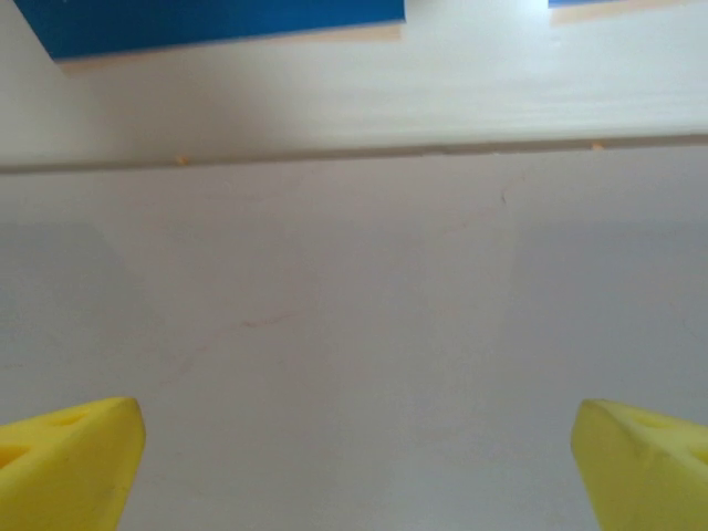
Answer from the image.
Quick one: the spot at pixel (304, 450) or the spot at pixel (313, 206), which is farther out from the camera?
The spot at pixel (313, 206) is more distant.
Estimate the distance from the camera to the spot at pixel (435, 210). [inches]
Somewhere near 16.0 inches.
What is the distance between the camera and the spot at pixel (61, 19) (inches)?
The camera is 18.1 inches from the spot at pixel (61, 19).
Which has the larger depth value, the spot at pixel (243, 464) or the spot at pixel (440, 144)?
I'd go with the spot at pixel (440, 144).
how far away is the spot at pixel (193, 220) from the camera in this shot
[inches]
The spot at pixel (193, 220) sits about 18.2 inches away.
